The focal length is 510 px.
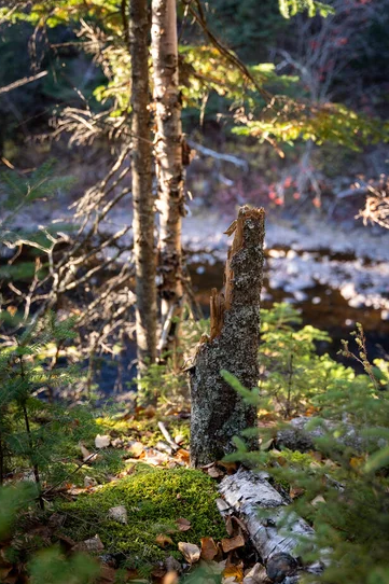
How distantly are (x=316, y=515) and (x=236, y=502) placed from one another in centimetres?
116

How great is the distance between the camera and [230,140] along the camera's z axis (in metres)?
20.8

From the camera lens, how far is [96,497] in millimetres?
2820

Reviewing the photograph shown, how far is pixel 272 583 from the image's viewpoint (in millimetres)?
2221

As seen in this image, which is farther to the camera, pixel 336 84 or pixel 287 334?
pixel 336 84

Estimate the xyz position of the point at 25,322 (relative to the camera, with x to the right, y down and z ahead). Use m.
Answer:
(-1.00, 0.18, 3.00)

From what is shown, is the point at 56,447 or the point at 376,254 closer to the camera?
the point at 56,447

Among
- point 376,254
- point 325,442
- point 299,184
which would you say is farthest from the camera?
point 299,184

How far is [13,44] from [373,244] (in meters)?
14.6

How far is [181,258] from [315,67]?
55.1ft

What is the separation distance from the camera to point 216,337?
3158mm

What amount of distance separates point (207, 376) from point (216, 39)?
3.64 meters

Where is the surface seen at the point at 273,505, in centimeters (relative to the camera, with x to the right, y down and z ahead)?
(41, 111, 265)

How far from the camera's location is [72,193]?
19.0 m

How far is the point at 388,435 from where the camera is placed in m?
1.34

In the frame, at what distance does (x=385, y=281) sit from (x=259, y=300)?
38.7ft

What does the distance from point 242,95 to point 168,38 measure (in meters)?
0.96

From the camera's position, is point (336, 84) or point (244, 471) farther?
point (336, 84)

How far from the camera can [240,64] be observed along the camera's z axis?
17.0 ft

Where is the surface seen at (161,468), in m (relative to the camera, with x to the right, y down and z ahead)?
(-0.21, 1.13, 3.26)

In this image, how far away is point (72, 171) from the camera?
62.6 ft

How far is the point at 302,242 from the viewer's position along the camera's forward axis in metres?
16.8

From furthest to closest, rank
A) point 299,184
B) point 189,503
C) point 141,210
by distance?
point 299,184 > point 141,210 > point 189,503
